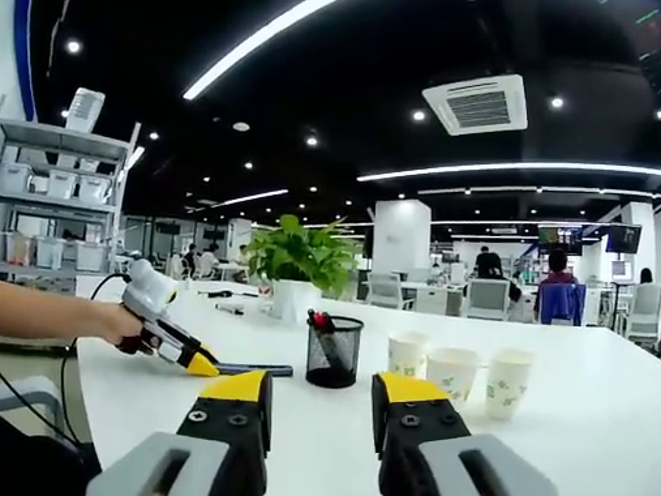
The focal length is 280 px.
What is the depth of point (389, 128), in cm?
322.5
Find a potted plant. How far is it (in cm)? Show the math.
Position in the image: (305, 261)
Endpoints: (274, 229), (323, 290)
Size in pixels = √((323 - 274)² + (290 - 229)²) = 78 px
True size ≈ 24.2 cm
Depth = focal length · true size / size in pixels = 280 · 24.2 / 78 = 86.9 cm
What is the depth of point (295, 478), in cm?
17.4
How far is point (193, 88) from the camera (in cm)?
225.5
